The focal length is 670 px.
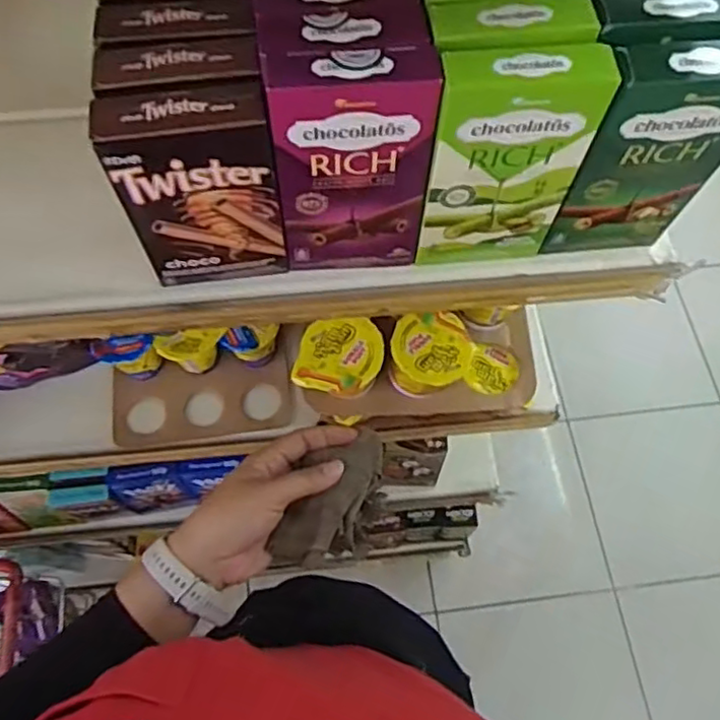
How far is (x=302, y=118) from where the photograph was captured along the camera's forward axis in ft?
1.099

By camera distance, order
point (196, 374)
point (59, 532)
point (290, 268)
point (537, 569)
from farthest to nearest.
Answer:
1. point (537, 569)
2. point (59, 532)
3. point (196, 374)
4. point (290, 268)

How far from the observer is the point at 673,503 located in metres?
1.594

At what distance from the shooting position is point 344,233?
16.75 inches

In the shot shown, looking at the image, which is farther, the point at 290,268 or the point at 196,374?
the point at 196,374

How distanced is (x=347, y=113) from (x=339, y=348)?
30.4 centimetres

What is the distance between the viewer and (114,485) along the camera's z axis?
0.860 metres

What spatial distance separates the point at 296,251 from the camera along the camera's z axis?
439 mm

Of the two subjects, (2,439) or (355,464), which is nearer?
(355,464)

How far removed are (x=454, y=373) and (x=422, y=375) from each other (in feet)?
0.099

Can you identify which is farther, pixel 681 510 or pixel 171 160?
pixel 681 510

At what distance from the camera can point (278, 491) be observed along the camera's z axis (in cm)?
48.9

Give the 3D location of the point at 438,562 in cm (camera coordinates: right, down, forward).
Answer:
(17.0, 44.0, 144.9)

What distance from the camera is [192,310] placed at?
442mm

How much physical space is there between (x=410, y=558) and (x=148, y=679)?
113.4cm

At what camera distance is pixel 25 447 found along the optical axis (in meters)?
0.738

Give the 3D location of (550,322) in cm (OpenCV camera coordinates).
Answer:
(51.5, -10.1, 179.5)

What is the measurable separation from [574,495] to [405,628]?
1.029 metres

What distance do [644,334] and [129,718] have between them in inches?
66.32

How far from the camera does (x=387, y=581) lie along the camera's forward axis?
139.3 cm

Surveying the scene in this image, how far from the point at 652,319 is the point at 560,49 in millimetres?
1551

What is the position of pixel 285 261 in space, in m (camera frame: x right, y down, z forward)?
(-0.050, -0.066, 0.448)

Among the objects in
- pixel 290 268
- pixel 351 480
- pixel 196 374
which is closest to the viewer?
pixel 290 268
